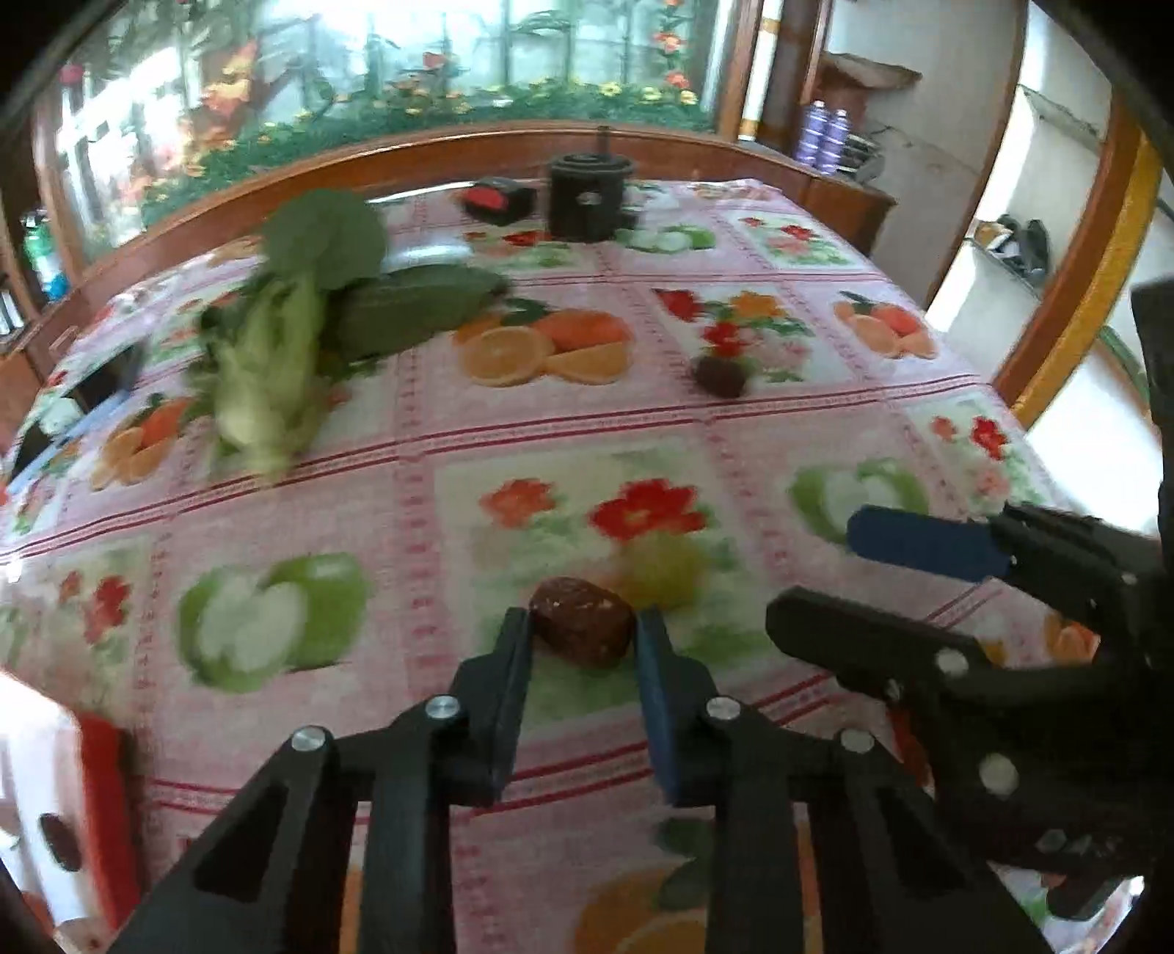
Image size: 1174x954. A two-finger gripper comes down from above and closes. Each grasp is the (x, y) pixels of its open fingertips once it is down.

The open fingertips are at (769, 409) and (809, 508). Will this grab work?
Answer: No

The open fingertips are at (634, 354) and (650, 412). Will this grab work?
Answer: No

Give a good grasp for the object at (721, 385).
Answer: [[700, 348], [723, 425]]

